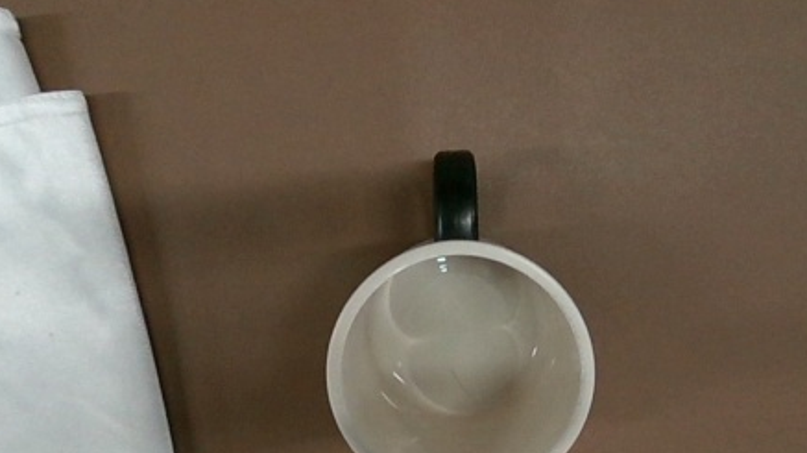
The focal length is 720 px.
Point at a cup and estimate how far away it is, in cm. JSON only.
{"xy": [458, 361], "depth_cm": 34.0}
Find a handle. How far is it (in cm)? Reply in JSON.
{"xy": [455, 171], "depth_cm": 26.8}
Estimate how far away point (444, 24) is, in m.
0.32
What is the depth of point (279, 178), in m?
0.33
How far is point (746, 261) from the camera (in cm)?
33.0
